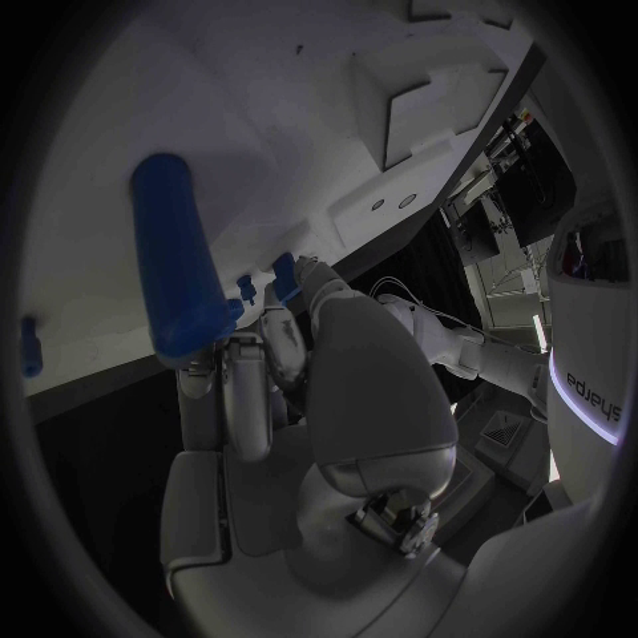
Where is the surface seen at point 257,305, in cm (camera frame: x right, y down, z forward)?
(-8.4, -1.5, 25.3)

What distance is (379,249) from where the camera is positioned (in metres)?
0.387

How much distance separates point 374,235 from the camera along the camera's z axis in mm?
239

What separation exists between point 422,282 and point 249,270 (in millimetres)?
1311

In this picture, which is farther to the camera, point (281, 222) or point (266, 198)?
point (281, 222)

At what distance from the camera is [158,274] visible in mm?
27

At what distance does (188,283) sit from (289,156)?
6.6 centimetres

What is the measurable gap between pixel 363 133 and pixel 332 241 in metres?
0.122

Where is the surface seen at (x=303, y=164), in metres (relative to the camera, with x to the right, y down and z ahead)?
(-0.005, -0.060, 0.075)

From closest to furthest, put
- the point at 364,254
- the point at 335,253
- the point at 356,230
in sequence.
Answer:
the point at 356,230 → the point at 335,253 → the point at 364,254

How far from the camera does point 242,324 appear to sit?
309 millimetres

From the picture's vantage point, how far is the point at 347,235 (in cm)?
17.5

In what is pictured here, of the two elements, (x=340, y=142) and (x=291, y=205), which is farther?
(x=291, y=205)

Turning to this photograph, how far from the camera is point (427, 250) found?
115.4 cm

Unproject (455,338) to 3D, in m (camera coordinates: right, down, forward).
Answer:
(0.402, 0.047, 0.414)

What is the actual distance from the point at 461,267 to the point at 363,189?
143.2cm

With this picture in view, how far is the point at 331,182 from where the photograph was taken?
0.324ft

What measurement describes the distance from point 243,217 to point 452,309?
1.395 meters

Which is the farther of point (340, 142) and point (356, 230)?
point (356, 230)

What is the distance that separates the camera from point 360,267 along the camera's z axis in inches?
19.53

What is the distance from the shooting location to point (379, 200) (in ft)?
0.432

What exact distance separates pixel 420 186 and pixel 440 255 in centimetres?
131.9

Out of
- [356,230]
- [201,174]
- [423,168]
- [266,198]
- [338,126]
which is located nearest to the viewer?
[201,174]
